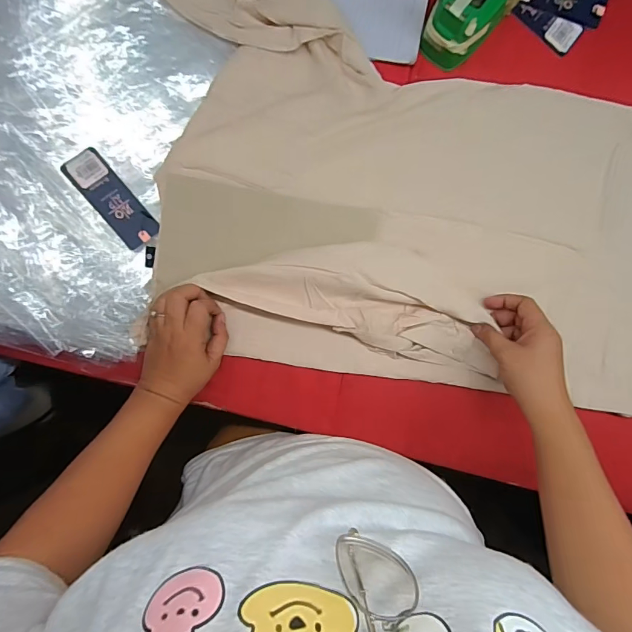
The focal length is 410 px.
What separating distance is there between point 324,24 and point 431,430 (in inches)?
20.10

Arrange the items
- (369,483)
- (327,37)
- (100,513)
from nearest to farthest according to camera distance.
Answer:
(369,483) < (100,513) < (327,37)

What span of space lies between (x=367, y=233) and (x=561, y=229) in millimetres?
248

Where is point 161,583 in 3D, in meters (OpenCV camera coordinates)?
(-0.077, 0.135, 0.205)

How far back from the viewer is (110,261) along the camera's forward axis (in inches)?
19.58

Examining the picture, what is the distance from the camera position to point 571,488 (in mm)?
370

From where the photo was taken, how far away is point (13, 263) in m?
0.46

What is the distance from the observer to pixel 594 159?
497 millimetres

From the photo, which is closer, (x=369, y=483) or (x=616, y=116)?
(x=369, y=483)

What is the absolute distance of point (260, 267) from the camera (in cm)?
50.0

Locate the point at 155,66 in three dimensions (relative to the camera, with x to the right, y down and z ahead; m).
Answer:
(-0.184, -0.288, 0.492)

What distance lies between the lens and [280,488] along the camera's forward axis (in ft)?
0.99

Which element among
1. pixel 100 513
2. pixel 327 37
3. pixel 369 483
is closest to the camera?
pixel 369 483

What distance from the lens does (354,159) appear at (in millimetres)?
512

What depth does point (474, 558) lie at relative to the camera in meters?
0.25

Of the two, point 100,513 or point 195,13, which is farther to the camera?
point 195,13

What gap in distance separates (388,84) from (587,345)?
0.41 metres

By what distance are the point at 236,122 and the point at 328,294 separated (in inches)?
9.00

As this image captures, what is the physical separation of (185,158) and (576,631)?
1.763ft

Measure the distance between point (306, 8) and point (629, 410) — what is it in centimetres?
62.5

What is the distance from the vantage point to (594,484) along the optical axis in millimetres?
367

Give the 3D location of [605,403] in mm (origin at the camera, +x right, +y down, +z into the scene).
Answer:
(376, 114, 515)

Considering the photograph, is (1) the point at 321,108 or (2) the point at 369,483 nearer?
(2) the point at 369,483
